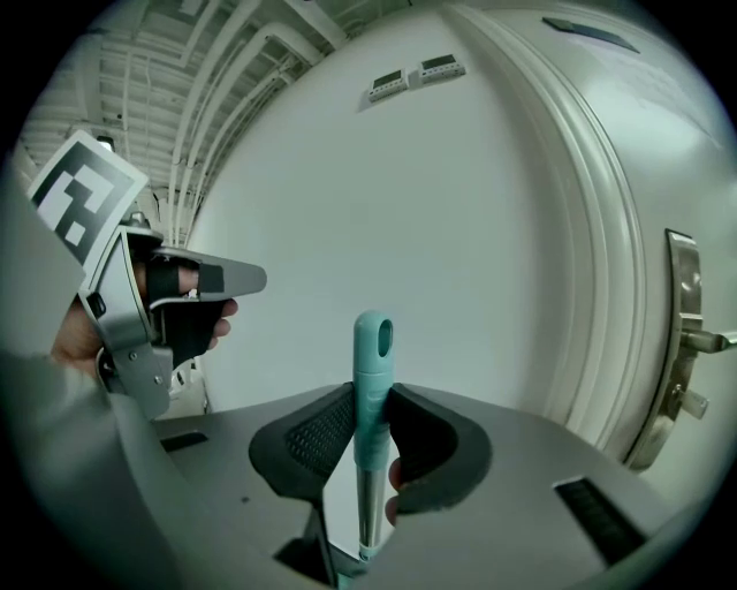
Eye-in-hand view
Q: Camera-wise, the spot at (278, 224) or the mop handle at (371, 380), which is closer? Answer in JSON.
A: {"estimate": "mop handle at (371, 380)"}
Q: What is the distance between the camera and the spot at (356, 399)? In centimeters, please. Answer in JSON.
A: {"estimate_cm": 9.6}
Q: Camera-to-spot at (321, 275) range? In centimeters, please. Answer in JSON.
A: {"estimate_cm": 29.1}
